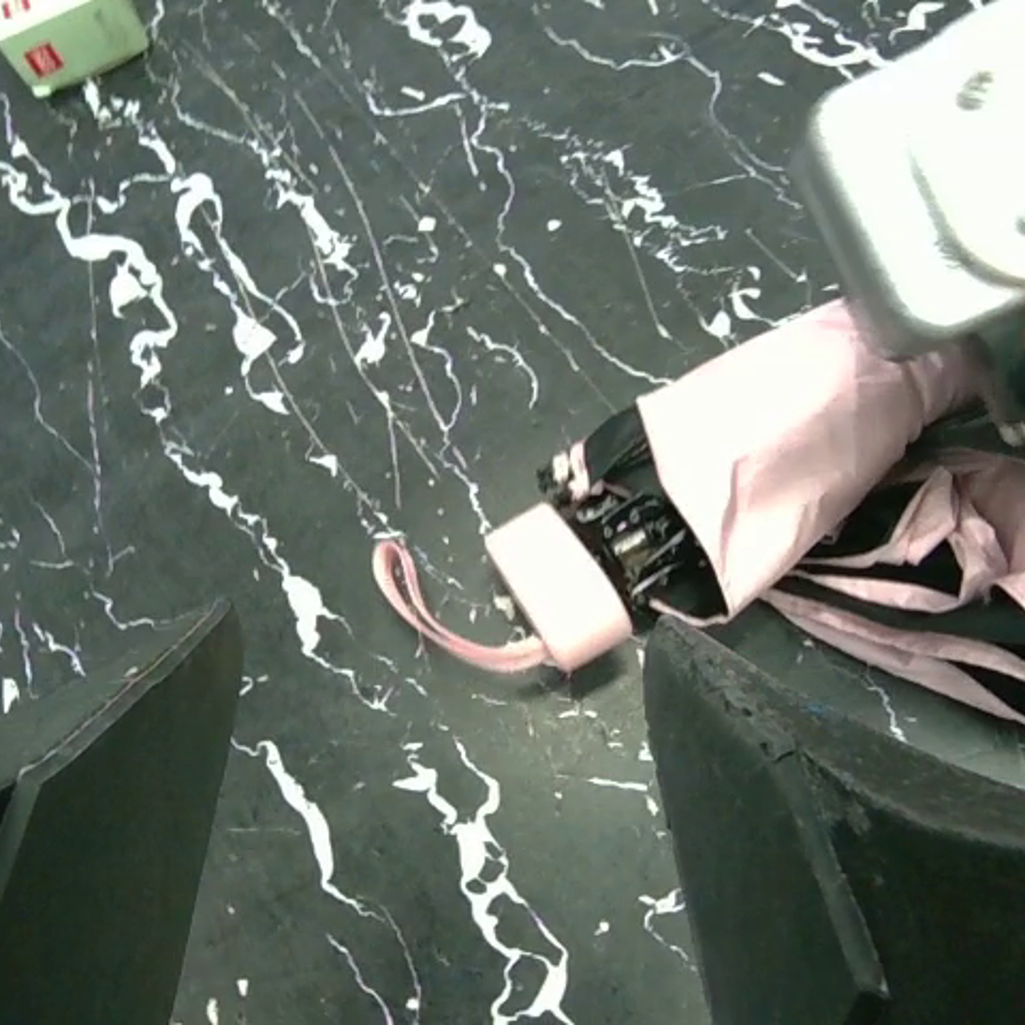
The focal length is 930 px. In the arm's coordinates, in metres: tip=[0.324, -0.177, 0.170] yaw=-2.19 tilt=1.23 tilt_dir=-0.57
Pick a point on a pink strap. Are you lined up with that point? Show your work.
Pink strap: at (519, 656)
Where the gripper would land, going straight down: (516, 740)
Offset right in the image ≈ 0.003 m
Offset up in the image ≈ 0.023 m
Image right, in the arm's axes = (cos(yaw), sin(yaw)) = (cos(-2.19), sin(-2.19)) = (-0.580, -0.814)
Image up, in the arm's axes = (-sin(yaw), cos(yaw)) = (0.814, -0.580)
Move = offset right × image right + offset up × image up = 0.003 × (-0.580, -0.814) + 0.023 × (0.814, -0.580) = (0.017, -0.016) m
Goal = tip + move = (0.324, -0.177) + (0.017, -0.016) = (0.341, -0.193) m
Distance to move = √(0.017² + (-0.016)²) = 0.023 m
Lined up (within 0.02 m)? 0.023 ≥ 0.02, so no
